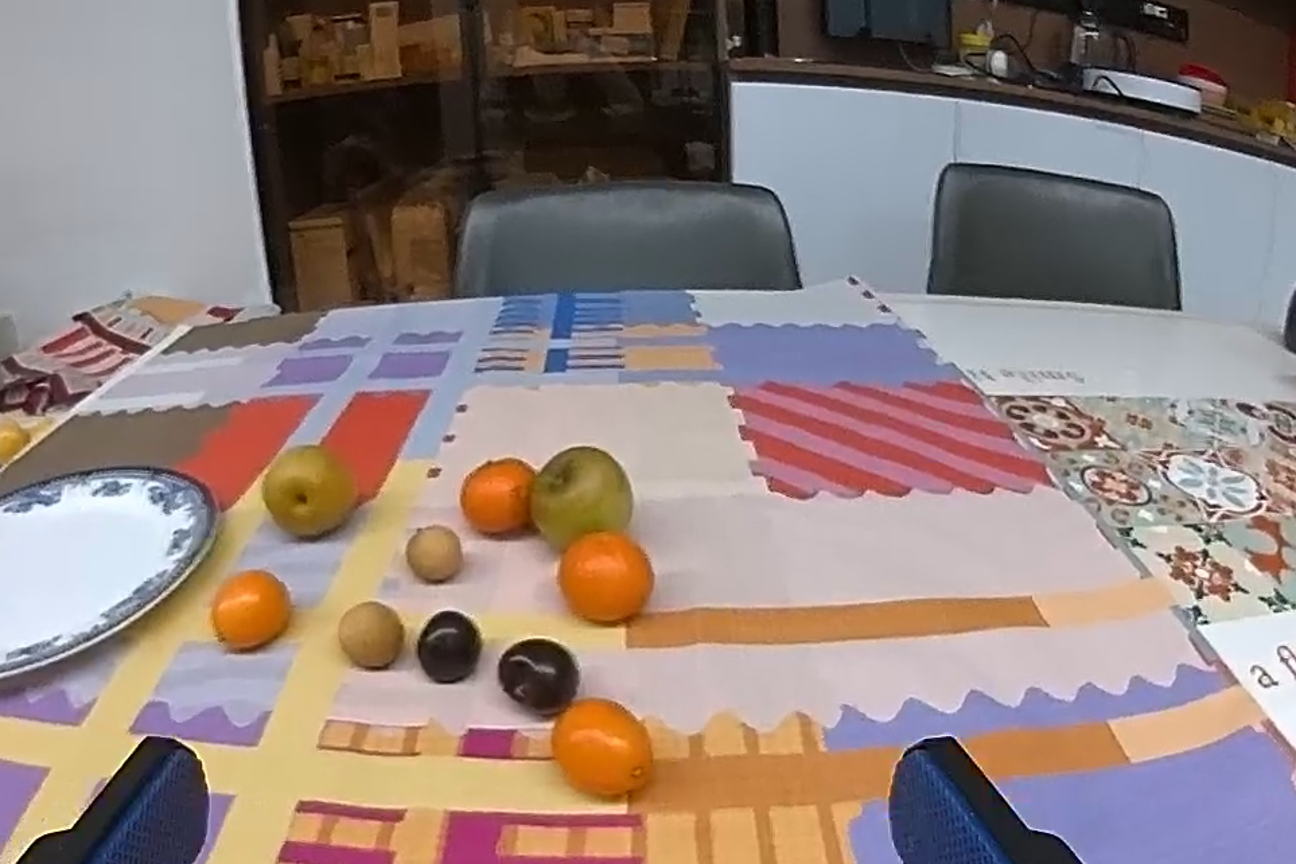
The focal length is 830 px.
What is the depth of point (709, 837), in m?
0.251
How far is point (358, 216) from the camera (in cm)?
151.6
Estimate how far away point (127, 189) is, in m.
1.681
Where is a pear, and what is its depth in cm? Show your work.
Pixel: (310, 489)
Opposite edges: (288, 448), (330, 533)
Span in the image = sqrt((330 - 288)^2 + (533 - 448)^2) = 95 px
True span ≈ 4.9 cm
Distance from the camera = focal length * true span / span in the image = 830 * 4.9 / 95 = 42.8 cm
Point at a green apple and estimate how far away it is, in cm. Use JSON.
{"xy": [582, 495], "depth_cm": 38.2}
